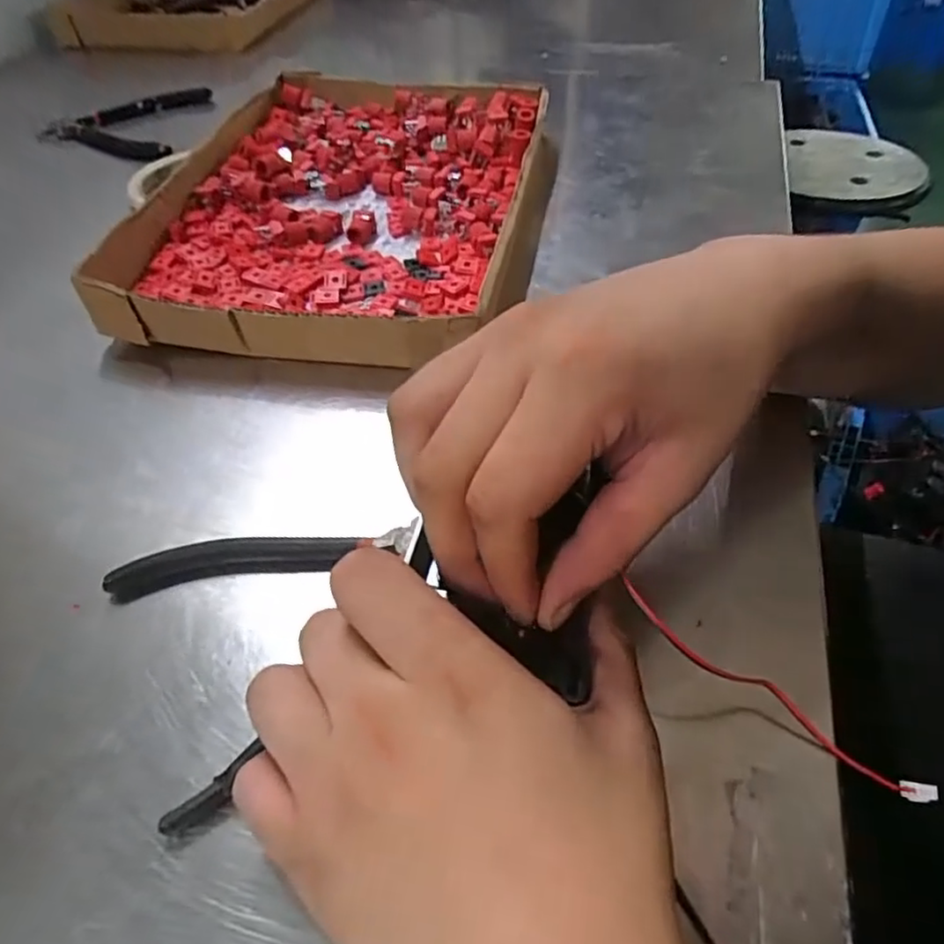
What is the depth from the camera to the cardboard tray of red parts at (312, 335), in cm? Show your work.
Edges: (80, 262), (526, 293)
Physical size across the line of sight: about 30.5 cm
Size in the image = sqrt((526 - 80)^2 + (293 - 262)^2) = 447 px
Focal length: about 640 px
Depth = focal length * physical size / size in the image = 640 * 30.5 / 447 = 43.7 cm
